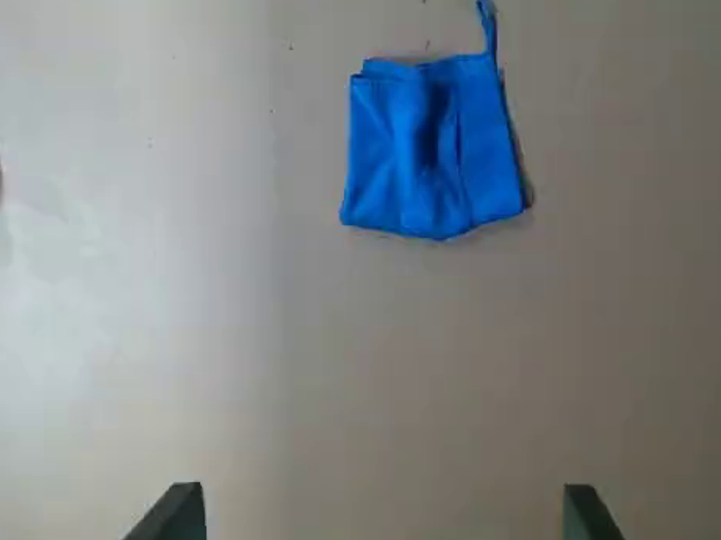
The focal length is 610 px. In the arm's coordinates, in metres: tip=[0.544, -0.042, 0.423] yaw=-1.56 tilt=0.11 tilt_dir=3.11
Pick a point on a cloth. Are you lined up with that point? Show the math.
Cloth: pixel (435, 169)
Where the gripper would land: (415, 236)
Offset right in the picture ~ 0.019 m
Offset up in the picture ~ 0.060 m
Picture right, in the arm's axes = (cos(yaw), sin(yaw)) = (cos(-1.56), sin(-1.56)) = (0.011, -1.000)
Picture up, in the arm's axes = (-sin(yaw), cos(yaw)) = (1.000, 0.011)
Move = offset right * picture right + offset up * picture up = 0.019 * (0.011, -1.000) + 0.060 * (1.000, 0.011) = (0.060, -0.018) m
New position = tip + move = (0.544, -0.042) + (0.060, -0.018) = (0.604, -0.060) m
Length of the move = sqrt(0.060**2 + (-0.018)**2) = 0.063 m
Lined up (within 0.02 m)? 0.063 >= 0.02, so no
